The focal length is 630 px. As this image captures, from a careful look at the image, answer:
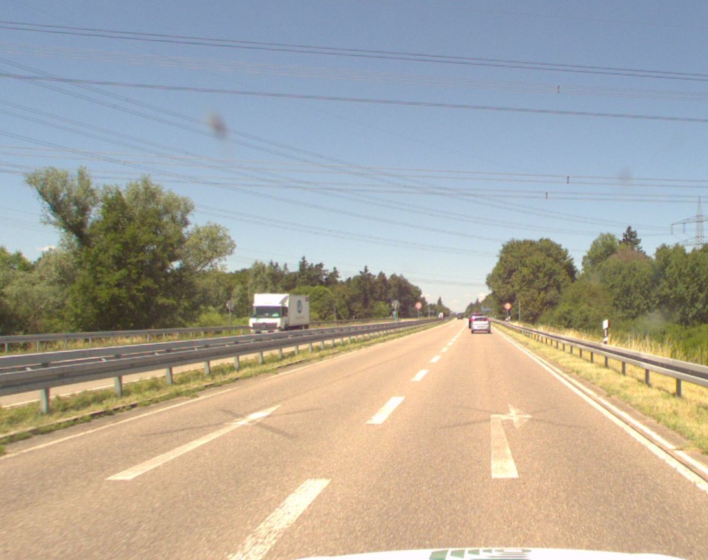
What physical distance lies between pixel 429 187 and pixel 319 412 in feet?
123

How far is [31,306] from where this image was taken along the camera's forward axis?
5314 cm

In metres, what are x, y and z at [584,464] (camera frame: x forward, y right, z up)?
(6.05, 2.37, -1.86)

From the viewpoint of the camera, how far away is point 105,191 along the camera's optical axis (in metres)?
59.6

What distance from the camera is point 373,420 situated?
30.8ft

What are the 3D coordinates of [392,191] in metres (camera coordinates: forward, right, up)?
(46.48, 3.18, 6.34)

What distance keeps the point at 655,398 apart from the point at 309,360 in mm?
14211

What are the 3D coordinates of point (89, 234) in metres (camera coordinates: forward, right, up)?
(56.85, -20.80, 3.54)

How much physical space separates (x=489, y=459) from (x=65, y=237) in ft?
221

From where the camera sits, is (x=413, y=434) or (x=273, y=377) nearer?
(x=413, y=434)

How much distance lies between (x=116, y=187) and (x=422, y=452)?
57.2m

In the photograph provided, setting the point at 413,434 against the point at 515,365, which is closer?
the point at 413,434

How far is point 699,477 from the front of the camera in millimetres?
5271

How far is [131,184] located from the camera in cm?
6210

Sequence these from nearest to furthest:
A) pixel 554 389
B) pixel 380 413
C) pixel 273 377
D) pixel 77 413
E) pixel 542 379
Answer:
pixel 380 413
pixel 77 413
pixel 554 389
pixel 542 379
pixel 273 377

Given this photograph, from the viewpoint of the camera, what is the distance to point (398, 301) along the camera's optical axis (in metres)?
55.1

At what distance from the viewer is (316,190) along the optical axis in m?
46.9

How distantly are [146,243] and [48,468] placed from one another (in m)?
53.1

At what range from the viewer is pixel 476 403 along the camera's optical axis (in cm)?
1075

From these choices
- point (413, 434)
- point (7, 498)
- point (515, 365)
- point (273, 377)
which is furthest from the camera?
point (515, 365)

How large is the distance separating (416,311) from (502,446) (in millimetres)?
66387

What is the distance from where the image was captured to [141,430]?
9.35m
